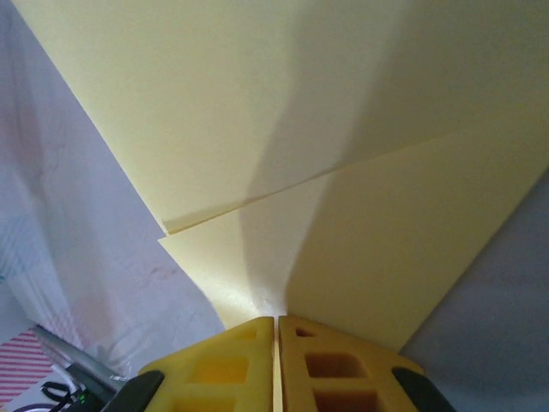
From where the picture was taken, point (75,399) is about 0.353 m away.
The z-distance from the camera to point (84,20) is 0.095 m.
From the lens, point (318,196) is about 0.068 m away.
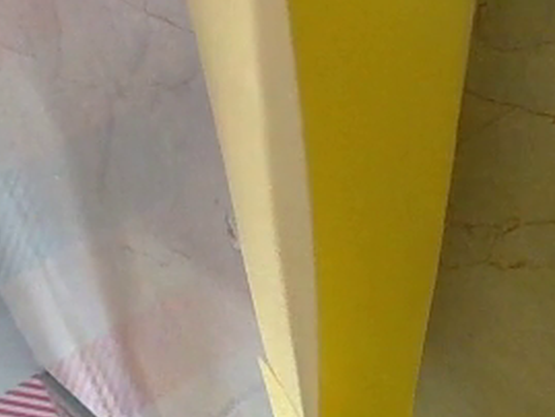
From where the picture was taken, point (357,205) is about 0.103 m away.
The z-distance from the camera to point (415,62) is 0.090 m.
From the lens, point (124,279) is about 0.292 m away.
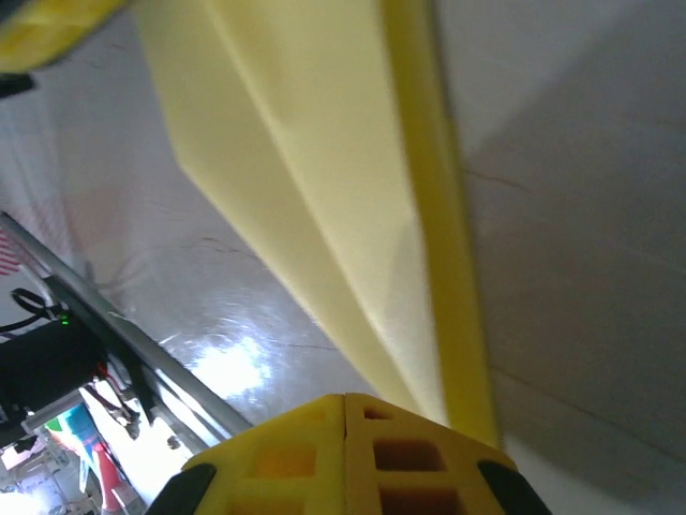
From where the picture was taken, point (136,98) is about 0.141 m away.
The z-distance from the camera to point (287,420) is 0.078 m.
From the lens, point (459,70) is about 0.064 m away.
